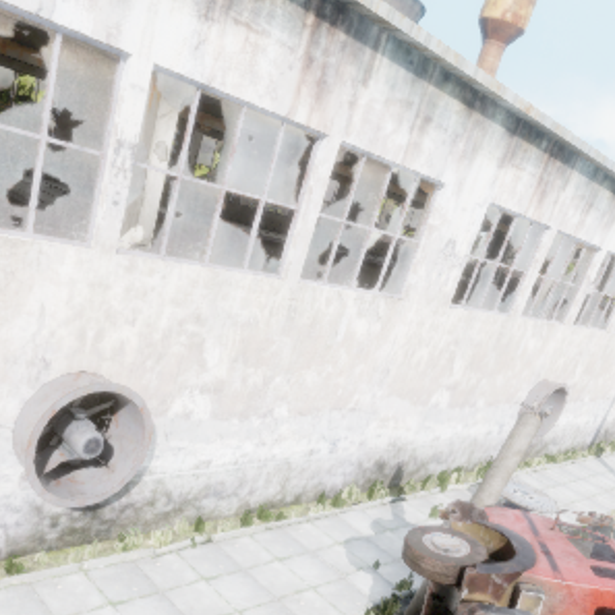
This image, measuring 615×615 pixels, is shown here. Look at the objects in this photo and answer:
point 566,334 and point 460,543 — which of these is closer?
point 460,543

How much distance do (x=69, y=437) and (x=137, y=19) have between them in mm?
5972

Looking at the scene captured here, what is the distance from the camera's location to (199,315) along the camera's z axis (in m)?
11.8

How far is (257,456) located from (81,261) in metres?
6.20

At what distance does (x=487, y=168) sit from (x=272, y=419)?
7744mm

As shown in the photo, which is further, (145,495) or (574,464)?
(574,464)

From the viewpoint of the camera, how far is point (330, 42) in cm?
1205

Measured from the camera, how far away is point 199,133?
29.1 m

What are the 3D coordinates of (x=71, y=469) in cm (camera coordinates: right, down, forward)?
(-415, 284, 1107)

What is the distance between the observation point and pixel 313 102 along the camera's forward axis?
1219cm

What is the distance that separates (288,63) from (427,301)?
282 inches

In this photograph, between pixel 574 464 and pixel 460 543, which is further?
pixel 574 464

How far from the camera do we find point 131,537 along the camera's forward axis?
1174cm

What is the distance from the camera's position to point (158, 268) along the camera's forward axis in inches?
429

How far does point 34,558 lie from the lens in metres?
10.6

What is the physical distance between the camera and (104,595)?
10234 mm

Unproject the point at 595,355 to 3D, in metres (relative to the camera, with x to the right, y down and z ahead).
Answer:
(10.98, 2.05, 26.33)

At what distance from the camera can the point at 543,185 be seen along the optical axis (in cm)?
1873

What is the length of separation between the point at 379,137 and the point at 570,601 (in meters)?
8.93

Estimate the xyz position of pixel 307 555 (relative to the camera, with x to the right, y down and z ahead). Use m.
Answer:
(0.00, 5.37, 13.54)

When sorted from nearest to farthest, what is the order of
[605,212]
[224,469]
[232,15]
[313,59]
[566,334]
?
[232,15] < [313,59] < [224,469] < [605,212] < [566,334]

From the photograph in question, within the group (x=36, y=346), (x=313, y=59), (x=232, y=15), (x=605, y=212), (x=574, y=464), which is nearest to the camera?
(x=36, y=346)

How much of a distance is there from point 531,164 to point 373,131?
6187 mm
